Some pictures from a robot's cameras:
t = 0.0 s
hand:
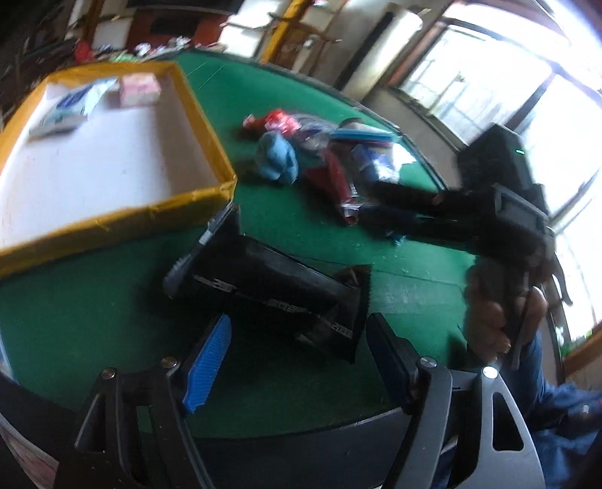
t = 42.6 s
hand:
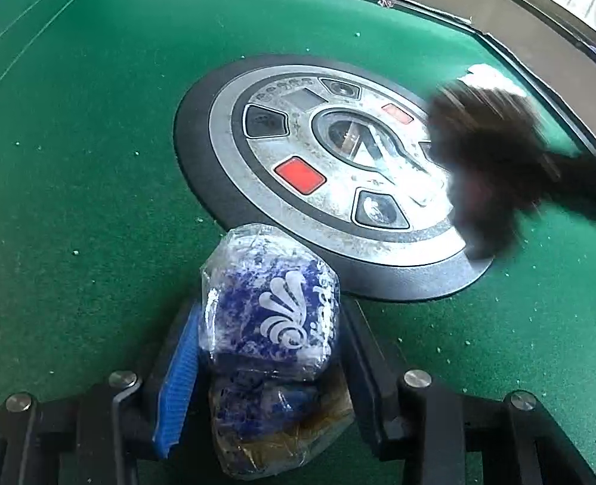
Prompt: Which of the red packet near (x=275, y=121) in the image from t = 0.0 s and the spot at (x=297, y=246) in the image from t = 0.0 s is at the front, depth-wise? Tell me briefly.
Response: Pretty sure it's the spot at (x=297, y=246) in the image from t = 0.0 s.

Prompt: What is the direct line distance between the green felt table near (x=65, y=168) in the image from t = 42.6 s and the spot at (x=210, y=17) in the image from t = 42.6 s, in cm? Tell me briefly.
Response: Best guess: 23.5 cm.

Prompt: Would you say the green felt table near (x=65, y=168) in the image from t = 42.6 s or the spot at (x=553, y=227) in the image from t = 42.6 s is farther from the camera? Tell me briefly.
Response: The spot at (x=553, y=227) in the image from t = 42.6 s is the more distant one.

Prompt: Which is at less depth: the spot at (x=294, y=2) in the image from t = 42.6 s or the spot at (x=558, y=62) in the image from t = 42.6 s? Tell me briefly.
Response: the spot at (x=294, y=2) in the image from t = 42.6 s

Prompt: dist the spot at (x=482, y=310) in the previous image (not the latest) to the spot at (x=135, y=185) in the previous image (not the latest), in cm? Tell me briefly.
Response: I'd say 29.0 cm.

